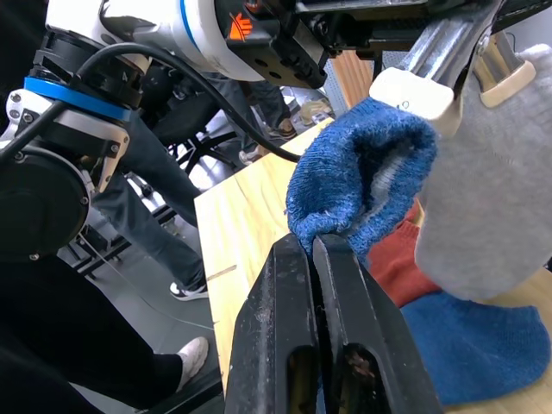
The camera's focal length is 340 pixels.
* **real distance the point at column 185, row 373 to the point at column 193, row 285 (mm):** 334
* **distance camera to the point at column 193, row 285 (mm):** 1256
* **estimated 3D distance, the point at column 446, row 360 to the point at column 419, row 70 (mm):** 220
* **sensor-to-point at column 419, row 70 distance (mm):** 98
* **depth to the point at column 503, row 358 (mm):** 225
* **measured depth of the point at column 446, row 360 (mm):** 239
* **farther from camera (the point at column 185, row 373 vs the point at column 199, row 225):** point at column 185, row 373
